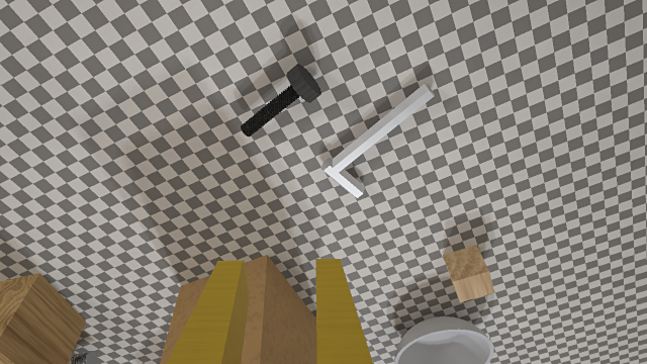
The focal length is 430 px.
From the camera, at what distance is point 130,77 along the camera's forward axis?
22.0 centimetres

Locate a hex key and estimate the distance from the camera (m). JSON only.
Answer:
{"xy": [372, 138], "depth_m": 0.241}

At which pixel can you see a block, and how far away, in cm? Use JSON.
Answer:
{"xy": [469, 273], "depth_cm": 29.4}

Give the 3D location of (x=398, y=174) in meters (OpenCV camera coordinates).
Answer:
(0.047, -0.005, 0.268)

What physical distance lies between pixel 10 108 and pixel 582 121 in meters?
0.32

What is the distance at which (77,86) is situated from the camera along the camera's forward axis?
8.73 inches

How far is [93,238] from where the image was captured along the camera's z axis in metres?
0.28

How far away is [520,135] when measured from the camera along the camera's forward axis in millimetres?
256

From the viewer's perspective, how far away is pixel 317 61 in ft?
0.72

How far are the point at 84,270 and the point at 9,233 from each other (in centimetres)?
5.2

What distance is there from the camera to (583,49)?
22.5 centimetres

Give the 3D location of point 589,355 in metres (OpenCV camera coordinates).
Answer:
(0.255, 0.166, 0.410)

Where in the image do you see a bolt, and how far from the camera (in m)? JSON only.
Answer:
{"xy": [297, 88], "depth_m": 0.210}

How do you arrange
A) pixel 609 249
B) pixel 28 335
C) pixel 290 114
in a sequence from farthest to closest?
pixel 609 249
pixel 28 335
pixel 290 114

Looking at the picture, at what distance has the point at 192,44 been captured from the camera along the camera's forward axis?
0.21 meters

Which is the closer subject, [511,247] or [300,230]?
[300,230]

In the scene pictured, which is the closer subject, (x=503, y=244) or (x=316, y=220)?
(x=316, y=220)

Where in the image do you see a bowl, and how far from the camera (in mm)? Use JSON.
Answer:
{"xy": [444, 343], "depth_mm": 376}

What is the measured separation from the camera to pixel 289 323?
29.5 cm

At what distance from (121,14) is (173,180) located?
98mm

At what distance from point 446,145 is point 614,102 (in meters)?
0.10
